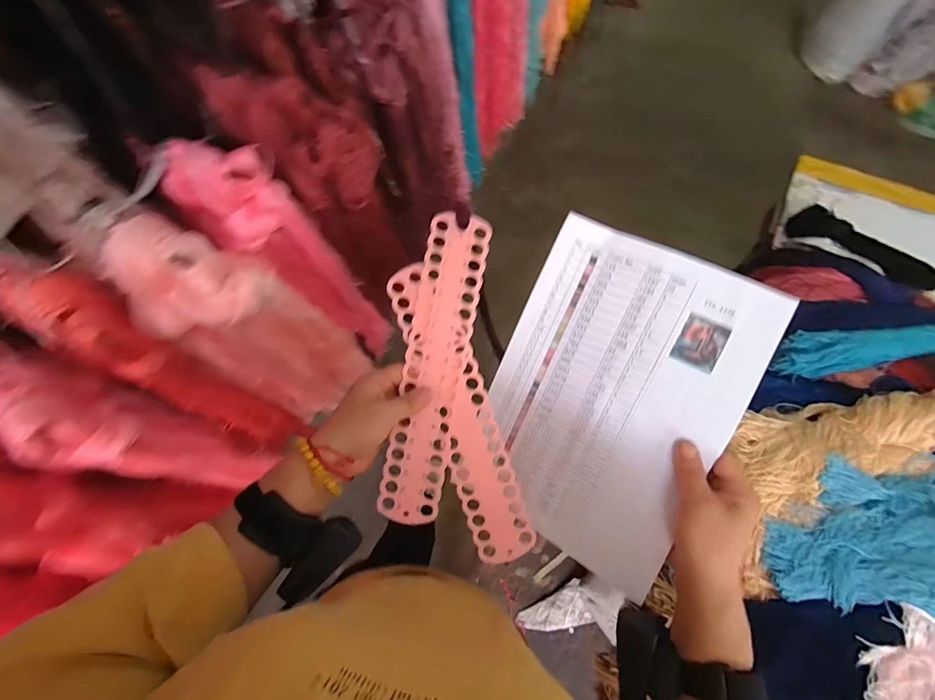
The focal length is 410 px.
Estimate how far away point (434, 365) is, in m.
0.388
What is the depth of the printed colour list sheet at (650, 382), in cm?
38.8
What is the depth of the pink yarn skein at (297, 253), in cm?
58.4
